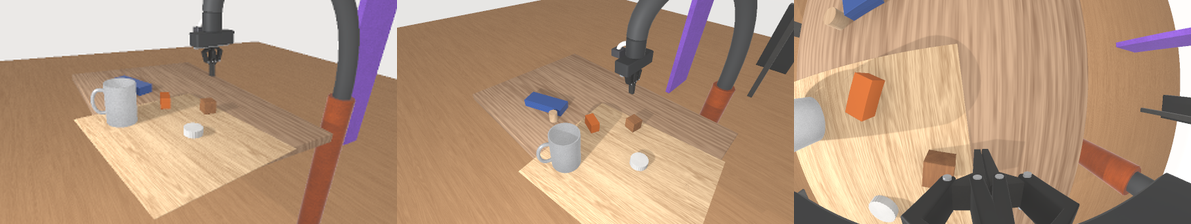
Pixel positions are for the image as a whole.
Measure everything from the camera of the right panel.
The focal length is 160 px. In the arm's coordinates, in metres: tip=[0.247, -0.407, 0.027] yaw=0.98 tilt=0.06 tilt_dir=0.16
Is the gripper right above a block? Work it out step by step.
Block: pixel (937, 167)
Going straight down, the gripper lands at: (972, 126)
Error right in the picture ≈ -0.045 m
Error up in the picture ≈ -0.040 m
Picture right, in the arm's axes = (cos(yaw), sin(yaw)) = (cos(0.98), sin(0.98)) = (0.557, 0.830)
Picture up, in the arm's axes = (-sin(yaw), cos(yaw)) = (-0.830, 0.557)
Move = error right × picture right + error up × picture up = -0.045 × (0.557, 0.830) + (-0.040) × (-0.830, 0.557) = (0.008, -0.060) m
Goal = tip + move = (0.247, -0.407) + (0.008, -0.060) = (0.255, -0.467) m
Length of the move = √(0.008² + (-0.060)²) = 0.061 m
Lined up (within 0.02 m)? 0.061 ≥ 0.02, so no
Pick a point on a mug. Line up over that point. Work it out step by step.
Mug: pixel (797, 124)
Going straight down, the gripper lands at: (972, 126)
Error right in the picture ≈ -0.259 m
Error up in the picture ≈ 0.005 m
Picture right, in the arm's axes = (cos(yaw), sin(yaw)) = (cos(0.98), sin(0.98)) = (0.557, 0.830)
Picture up, in the arm's axes = (-sin(yaw), cos(yaw)) = (-0.830, 0.557)
Move = error right × picture right + error up × picture up = -0.259 × (0.557, 0.830) + 0.005 × (-0.830, 0.557) = (-0.148, -0.212) m
Goal = tip + move = (0.247, -0.407) + (-0.148, -0.212) = (0.099, -0.619) m
Length of the move = √((-0.148)² + (-0.212)²) = 0.259 m
Lined up to begin with (within 0.02 m)? 0.259 ≥ 0.02, so no
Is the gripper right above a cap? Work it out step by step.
Cap: pixel (883, 208)
Going straight down, the gripper lands at: (972, 126)
Error right in the picture ≈ -0.149 m
Error up in the picture ≈ -0.146 m
Picture right, in the arm's axes = (cos(yaw), sin(yaw)) = (cos(0.98), sin(0.98)) = (0.557, 0.830)
Picture up, in the arm's axes = (-sin(yaw), cos(yaw)) = (-0.830, 0.557)
Move = error right × picture right + error up × picture up = -0.149 × (0.557, 0.830) + (-0.146) × (-0.830, 0.557) = (0.038, -0.205) m
Goal = tip + move = (0.247, -0.407) + (0.038, -0.205) = (0.285, -0.612) m
Length of the move = √(0.038² + (-0.205)²) = 0.208 m
Lined up (within 0.02 m)? 0.208 ≥ 0.02, so no
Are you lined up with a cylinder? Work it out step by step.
Cylinder: pixel (835, 18)
Going straight down, the gripper lands at: (972, 126)
Error right in the picture ≈ -0.203 m
Error up in the picture ≈ 0.158 m
Picture right, in the arm's axes = (cos(yaw), sin(yaw)) = (cos(0.98), sin(0.98)) = (0.557, 0.830)
Picture up, in the arm's axes = (-sin(yaw), cos(yaw)) = (-0.830, 0.557)
Move = error right × picture right + error up × picture up = -0.203 × (0.557, 0.830) + 0.158 × (-0.830, 0.557) = (-0.244, -0.080) m
Goal = tip + move = (0.247, -0.407) + (-0.244, -0.080) = (0.003, -0.487) m
Length of the move = √((-0.244)² + (-0.080)²) = 0.257 m
Lined up (within 0.02 m)? 0.257 ≥ 0.02, so no
